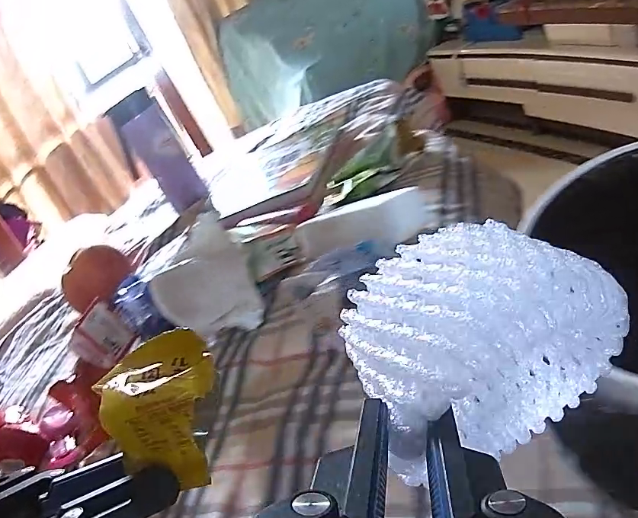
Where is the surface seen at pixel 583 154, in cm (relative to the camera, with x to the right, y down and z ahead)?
(74.5, -31.7, 117.3)

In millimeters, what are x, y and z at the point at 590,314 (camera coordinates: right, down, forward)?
(76, 15, 117)

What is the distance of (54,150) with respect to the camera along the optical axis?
3.398 metres

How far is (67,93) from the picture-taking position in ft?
10.869

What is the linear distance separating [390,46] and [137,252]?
4.737ft

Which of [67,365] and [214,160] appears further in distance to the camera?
[214,160]

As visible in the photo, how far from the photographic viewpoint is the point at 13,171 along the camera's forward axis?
129.20 inches

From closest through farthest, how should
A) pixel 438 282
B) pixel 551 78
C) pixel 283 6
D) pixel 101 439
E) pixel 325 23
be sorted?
pixel 438 282 → pixel 101 439 → pixel 551 78 → pixel 325 23 → pixel 283 6

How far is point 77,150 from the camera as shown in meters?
3.491

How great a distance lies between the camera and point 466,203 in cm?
33.9

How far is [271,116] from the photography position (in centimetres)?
215.3

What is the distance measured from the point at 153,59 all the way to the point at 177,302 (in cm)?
259.1

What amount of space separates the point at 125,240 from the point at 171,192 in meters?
0.145

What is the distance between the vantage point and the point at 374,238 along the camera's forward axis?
0.935ft

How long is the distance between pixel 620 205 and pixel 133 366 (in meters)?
0.290

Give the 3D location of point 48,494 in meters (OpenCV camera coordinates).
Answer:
(-0.126, 0.099, 0.165)

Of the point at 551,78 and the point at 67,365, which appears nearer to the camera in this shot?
the point at 67,365

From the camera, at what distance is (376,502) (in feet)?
0.261

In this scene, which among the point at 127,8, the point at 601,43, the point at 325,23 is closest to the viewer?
the point at 601,43

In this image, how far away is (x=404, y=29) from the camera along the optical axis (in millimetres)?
1670

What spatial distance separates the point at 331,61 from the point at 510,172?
82.3 centimetres

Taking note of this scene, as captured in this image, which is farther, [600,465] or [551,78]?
[551,78]

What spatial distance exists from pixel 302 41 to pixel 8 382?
66.48 inches
